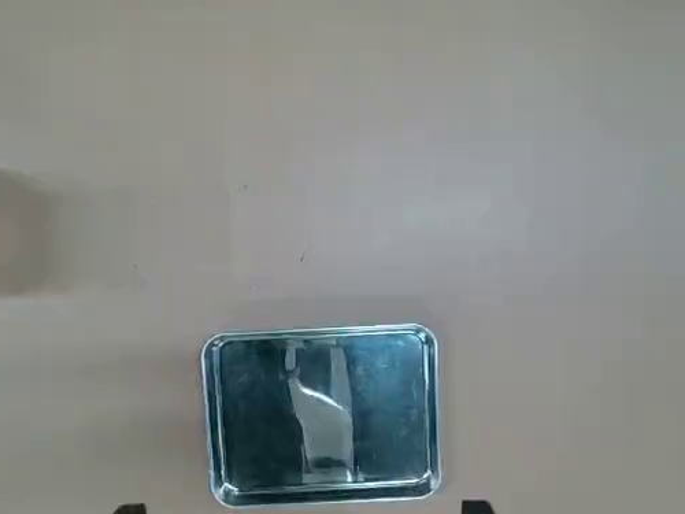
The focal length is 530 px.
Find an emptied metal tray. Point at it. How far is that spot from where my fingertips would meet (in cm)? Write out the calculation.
Where the fingertips would meet: pixel (309, 505), depth ≈ 15.6 cm
Emptied metal tray: pixel (324, 413), depth ≈ 61.3 cm
Ahead = object depth - fingertip depth = 61.3 - 15.6 = 45.7 cm
Right of the fingertips ≈ -0.9 cm
Down from the fingertips ≈ 5.4 cm
Straight-line distance = √(ahead² + right² + down²) = √(45.7² + (-0.9)² + 5.4²) = 46.0 cm
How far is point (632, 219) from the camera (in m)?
0.60
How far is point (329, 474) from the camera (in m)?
0.62
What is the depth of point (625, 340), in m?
0.62
